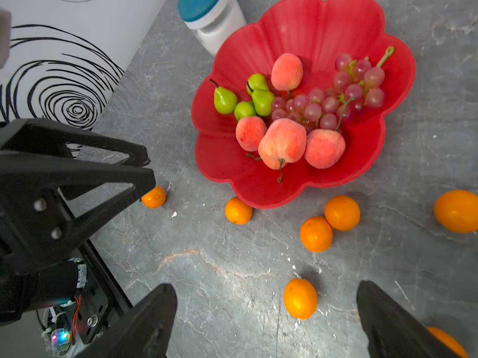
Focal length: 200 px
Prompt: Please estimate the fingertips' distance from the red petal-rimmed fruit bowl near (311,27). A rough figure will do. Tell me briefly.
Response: Something like 290 millimeters.

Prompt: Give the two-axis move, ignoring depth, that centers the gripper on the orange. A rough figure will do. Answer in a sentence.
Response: You'd go 34 millimeters to the right and 87 millimeters down.

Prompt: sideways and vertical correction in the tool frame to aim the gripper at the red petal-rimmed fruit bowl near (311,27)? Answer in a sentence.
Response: Aligning the claw with the red petal-rimmed fruit bowl near (311,27) in the gripper frame takes 63 millimeters to the right and 133 millimeters up.

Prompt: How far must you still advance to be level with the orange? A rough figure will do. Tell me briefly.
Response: Approximately 54 millimeters.

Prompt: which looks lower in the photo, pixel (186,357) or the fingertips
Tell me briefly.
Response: In the photo, pixel (186,357) appears lower than the fingertips.

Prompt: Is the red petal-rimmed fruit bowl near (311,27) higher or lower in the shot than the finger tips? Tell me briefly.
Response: The red petal-rimmed fruit bowl near (311,27) is higher in the shot.

